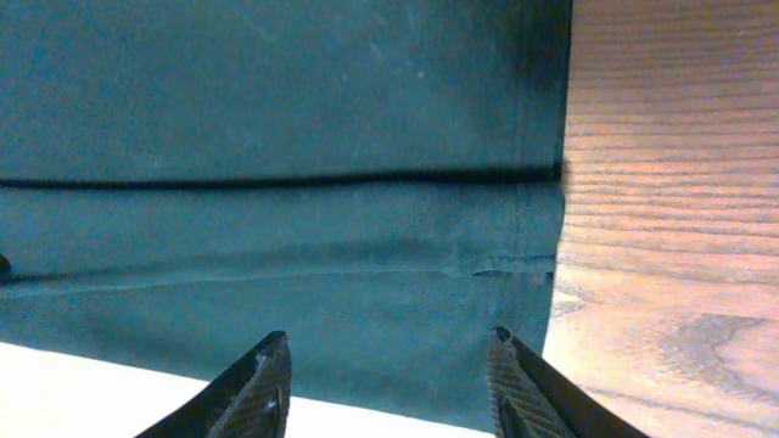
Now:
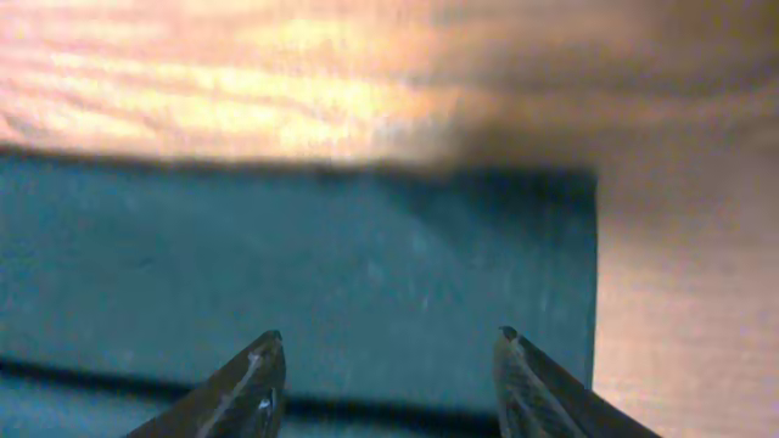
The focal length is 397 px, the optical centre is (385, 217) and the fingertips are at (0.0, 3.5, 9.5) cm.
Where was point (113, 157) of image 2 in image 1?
out of view
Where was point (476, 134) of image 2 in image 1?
out of view
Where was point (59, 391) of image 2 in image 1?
[98, 197]
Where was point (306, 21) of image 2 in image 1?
out of view
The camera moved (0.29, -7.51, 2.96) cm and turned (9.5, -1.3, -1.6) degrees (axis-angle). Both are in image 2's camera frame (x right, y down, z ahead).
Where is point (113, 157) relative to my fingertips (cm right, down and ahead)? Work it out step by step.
Same point in image 1: out of view, so can't triangulate
Depth by eye ≈ 19.9 cm
Right of the camera ≈ -13.8 cm
Down from the camera ≈ -3.0 cm
From the fingertips = (right, down, depth) - fingertips = (-13.8, -3.0, 19.9) - (0.0, 3.5, 9.5) = (-13.8, -6.5, 10.4) cm
Between the fingers? no
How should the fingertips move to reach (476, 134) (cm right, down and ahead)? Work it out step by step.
Same point in image 1: out of view, so can't triangulate
Depth by eye ≈ 15.8 cm
Right of the camera = (x - centre x) · depth / focal length = (476 - 385) · 15.8 / 397 = 3.6 cm
Down from the camera = (y - centre y) · depth / focal length = (134 - 217) · 15.8 / 397 = -3.3 cm
From the fingertips = (right, down, depth) - fingertips = (3.6, -3.3, 15.8) - (0.0, 3.5, 9.5) = (3.6, -6.8, 6.3) cm
Between the fingers? no
